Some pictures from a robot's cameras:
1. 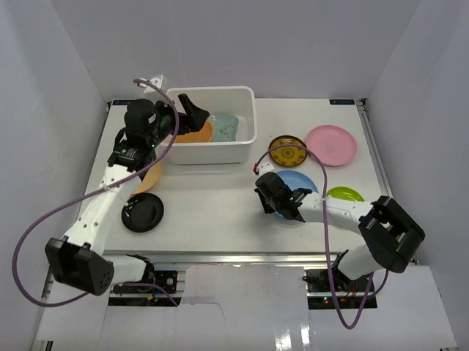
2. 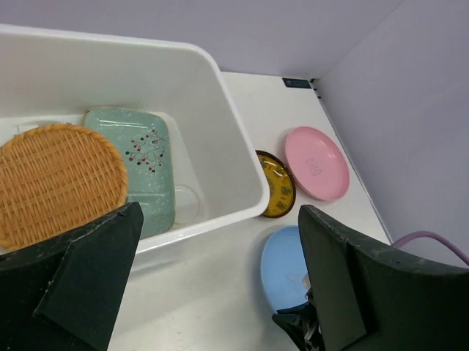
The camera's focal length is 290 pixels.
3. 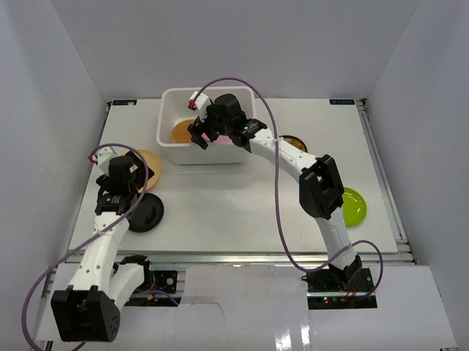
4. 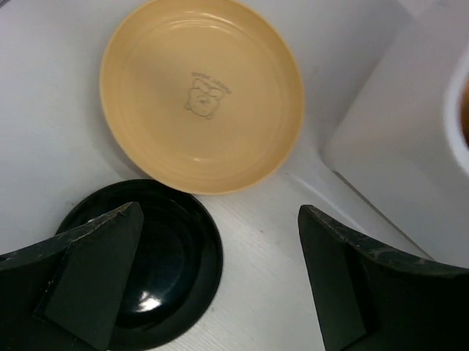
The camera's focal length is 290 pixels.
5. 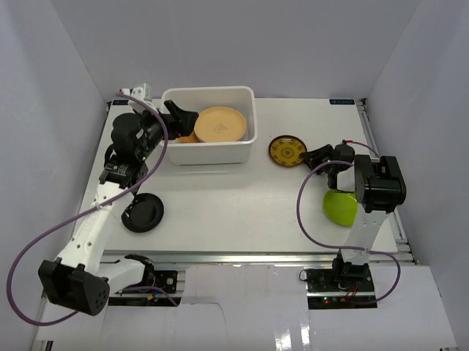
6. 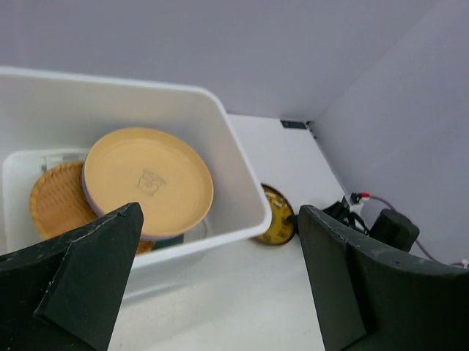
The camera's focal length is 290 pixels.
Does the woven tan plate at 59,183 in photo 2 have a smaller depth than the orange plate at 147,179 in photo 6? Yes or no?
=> Yes
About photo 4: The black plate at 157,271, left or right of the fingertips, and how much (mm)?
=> Left 60 mm
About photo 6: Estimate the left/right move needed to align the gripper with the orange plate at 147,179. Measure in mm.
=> Left 127 mm
